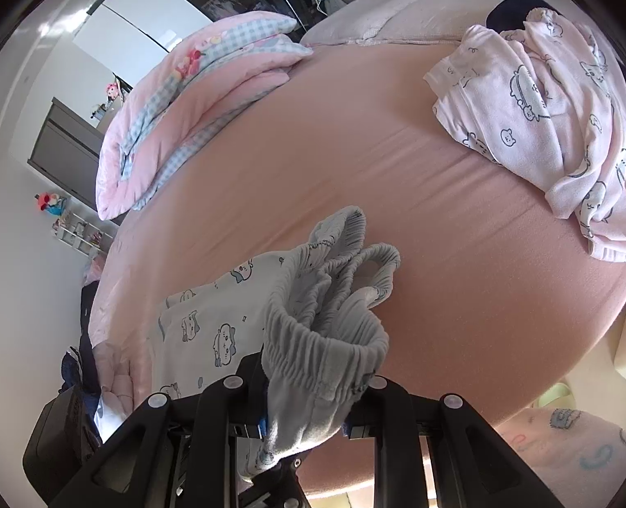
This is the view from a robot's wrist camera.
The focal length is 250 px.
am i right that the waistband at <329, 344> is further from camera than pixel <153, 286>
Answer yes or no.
no

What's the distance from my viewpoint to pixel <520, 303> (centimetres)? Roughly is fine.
Roughly 10 cm.

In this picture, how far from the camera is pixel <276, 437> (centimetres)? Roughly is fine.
7 cm from the camera.

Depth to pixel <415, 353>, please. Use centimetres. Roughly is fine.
Looks like 13 cm.

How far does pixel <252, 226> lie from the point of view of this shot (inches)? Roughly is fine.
The camera is 11 in from pixel <252, 226>.

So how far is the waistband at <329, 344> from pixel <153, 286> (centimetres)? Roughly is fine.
It's about 46 cm.

